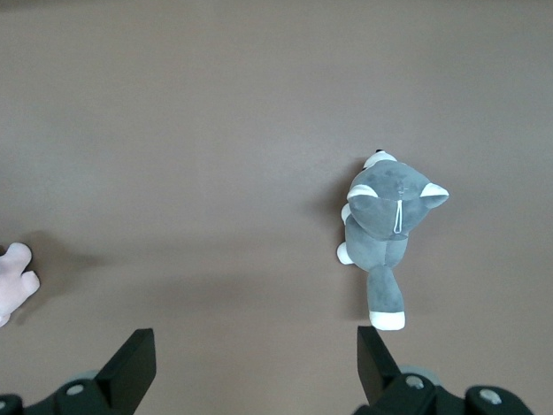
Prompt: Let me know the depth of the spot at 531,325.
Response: 625 mm

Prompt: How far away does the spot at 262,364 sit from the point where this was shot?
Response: 626 mm

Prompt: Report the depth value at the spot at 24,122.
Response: 603 mm

